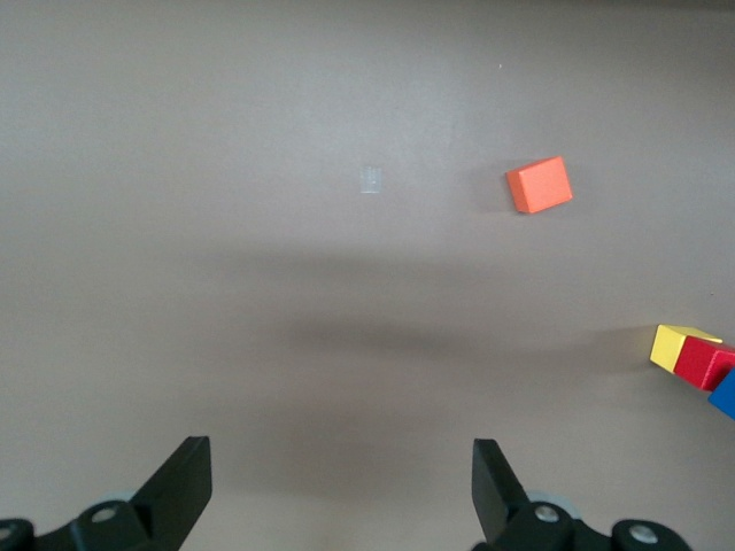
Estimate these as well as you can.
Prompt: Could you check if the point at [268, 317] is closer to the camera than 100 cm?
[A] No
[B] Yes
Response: [B] Yes

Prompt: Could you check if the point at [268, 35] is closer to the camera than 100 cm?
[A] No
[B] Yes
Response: [B] Yes

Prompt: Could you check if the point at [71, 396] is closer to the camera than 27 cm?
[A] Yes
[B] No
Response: [B] No

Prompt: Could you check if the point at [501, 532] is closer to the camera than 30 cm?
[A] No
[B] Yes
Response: [B] Yes

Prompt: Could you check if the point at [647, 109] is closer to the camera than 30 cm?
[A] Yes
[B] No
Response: [B] No

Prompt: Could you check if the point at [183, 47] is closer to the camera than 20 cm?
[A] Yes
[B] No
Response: [B] No

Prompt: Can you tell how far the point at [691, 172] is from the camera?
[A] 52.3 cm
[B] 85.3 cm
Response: [A] 52.3 cm

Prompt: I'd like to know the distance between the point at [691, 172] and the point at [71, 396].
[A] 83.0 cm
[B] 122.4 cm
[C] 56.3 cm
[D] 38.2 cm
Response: [A] 83.0 cm

